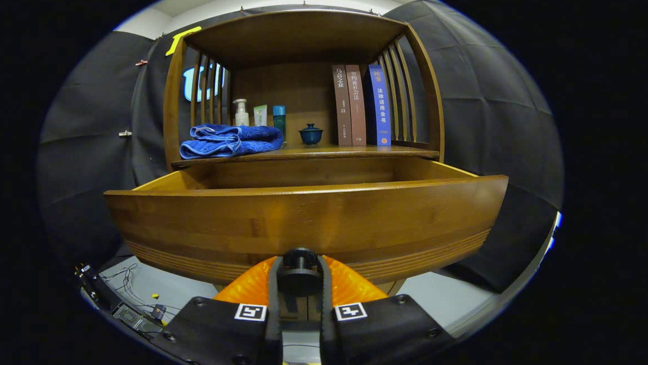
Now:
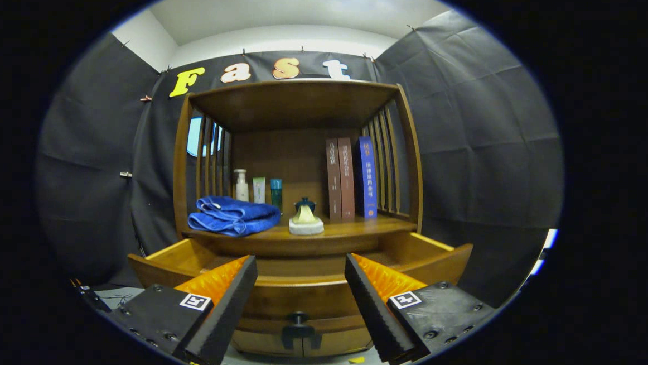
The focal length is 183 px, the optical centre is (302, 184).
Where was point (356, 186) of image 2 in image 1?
[367, 114]
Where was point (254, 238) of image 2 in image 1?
[251, 157]
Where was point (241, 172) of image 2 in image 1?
[240, 101]
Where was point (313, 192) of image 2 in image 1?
[319, 120]
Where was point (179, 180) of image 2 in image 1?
[171, 107]
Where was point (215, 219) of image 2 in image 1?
[208, 142]
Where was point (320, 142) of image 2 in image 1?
[327, 70]
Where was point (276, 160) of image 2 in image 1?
[279, 91]
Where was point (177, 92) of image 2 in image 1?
[173, 50]
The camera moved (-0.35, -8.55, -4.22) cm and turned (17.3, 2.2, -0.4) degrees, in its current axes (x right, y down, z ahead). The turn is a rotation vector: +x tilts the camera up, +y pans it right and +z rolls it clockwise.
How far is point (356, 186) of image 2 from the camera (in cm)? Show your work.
Match in image 1: (367, 114)
Lens distortion: too large to triangulate
Estimated depth ≈ 55.6 cm
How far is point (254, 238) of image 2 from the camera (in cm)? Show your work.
Match in image 1: (251, 157)
Lens distortion: too large to triangulate
Estimated depth ≈ 33.7 cm
